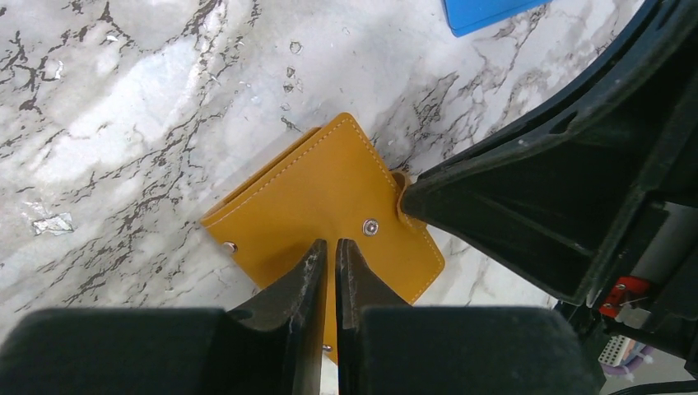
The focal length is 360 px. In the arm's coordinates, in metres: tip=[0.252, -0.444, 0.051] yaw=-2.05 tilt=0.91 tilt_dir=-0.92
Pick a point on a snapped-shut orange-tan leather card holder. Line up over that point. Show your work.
Snapped-shut orange-tan leather card holder: at (326, 188)
Going straight down, the gripper lands at: (305, 234)
Gap right in the picture ≈ 0.005 m
Gap up in the picture ≈ 0.024 m
Picture right, in the arm's axes = (cos(yaw), sin(yaw)) = (cos(-2.05), sin(-2.05)) = (-0.461, -0.887)
Picture up, in the arm's axes = (-sin(yaw), cos(yaw)) = (0.887, -0.461)
Move = gap right × picture right + gap up × picture up = 0.005 × (-0.461, -0.887) + 0.024 × (0.887, -0.461) = (0.019, -0.015) m
Target = tip + move = (0.252, -0.444) + (0.019, -0.015) = (0.271, -0.459) m
Length of the move = √(0.019² + (-0.015)²) = 0.024 m
Lined up before the move (within 0.02 m)? 0.024 ≥ 0.02, so no
